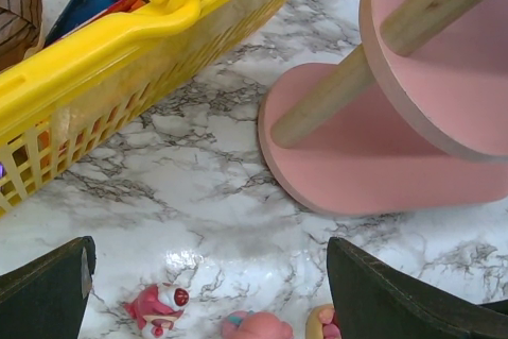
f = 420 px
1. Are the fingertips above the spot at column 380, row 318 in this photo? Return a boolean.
True.
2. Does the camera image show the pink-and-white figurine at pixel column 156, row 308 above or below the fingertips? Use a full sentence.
In the camera image, the pink-and-white figurine at pixel column 156, row 308 is below the fingertips.
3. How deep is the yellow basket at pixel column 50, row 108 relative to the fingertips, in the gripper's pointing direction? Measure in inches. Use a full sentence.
Only counting the approach direction, the yellow basket at pixel column 50, row 108 is forward of the fingertip plane by 1.6 inches.
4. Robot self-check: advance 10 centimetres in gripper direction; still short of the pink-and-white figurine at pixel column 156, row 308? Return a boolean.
False
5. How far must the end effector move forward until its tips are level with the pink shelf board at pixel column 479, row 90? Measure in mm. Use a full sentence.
The fingertips would come level with the pink shelf board at pixel column 479, row 90 after a forward move of 170 millimetres.
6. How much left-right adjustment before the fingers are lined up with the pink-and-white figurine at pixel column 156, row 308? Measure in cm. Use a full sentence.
Compared with the fingertips, the pink-and-white figurine at pixel column 156, row 308 sits off to the side by 4.7 centimetres left.
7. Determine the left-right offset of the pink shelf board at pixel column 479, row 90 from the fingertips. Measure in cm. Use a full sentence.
To line the gripper up with the pink shelf board at pixel column 479, row 90, it needs to move 19.2 centimetres right.
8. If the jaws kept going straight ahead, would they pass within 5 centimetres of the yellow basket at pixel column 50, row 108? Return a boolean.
False
